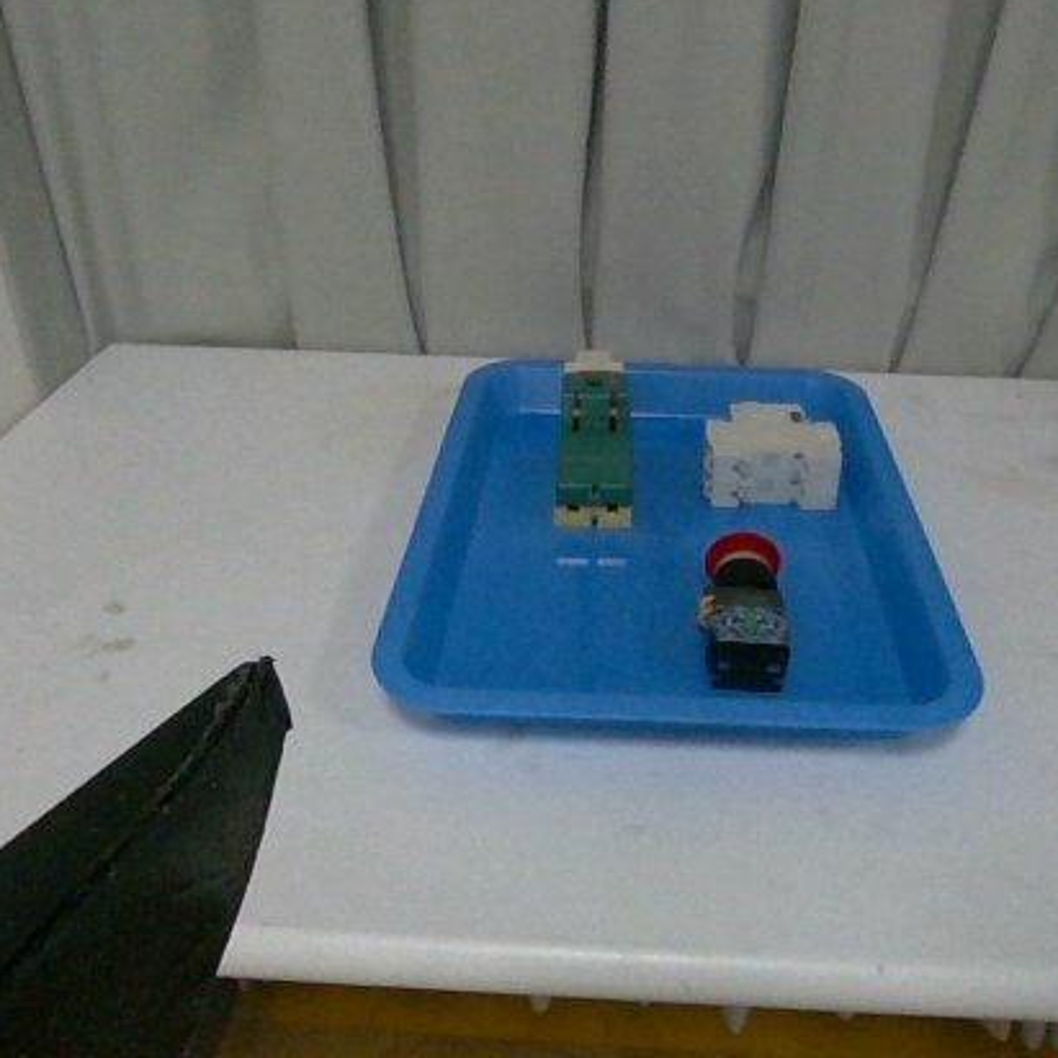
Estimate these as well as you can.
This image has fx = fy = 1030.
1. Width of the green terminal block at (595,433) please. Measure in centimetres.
~4.2 centimetres
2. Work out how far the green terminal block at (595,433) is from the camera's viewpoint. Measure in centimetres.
~60.3 centimetres
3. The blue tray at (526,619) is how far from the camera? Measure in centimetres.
~50.5 centimetres
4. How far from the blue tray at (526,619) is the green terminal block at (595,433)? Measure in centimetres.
~13.9 centimetres
